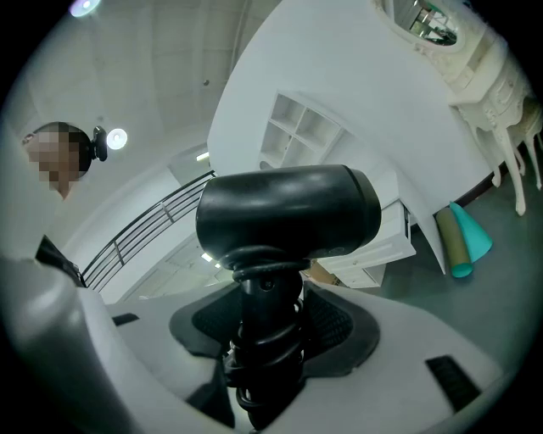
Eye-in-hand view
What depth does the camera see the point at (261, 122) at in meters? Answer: 1.41
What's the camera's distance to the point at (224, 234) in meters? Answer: 0.08
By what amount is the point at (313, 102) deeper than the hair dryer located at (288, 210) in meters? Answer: 0.79
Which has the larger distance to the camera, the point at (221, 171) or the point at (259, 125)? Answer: point at (221, 171)
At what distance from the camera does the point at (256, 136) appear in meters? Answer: 1.61
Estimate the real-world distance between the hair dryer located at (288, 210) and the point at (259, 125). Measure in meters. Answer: 1.83
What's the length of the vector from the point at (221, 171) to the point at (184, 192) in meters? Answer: 1.11
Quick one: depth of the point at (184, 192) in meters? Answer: 2.91
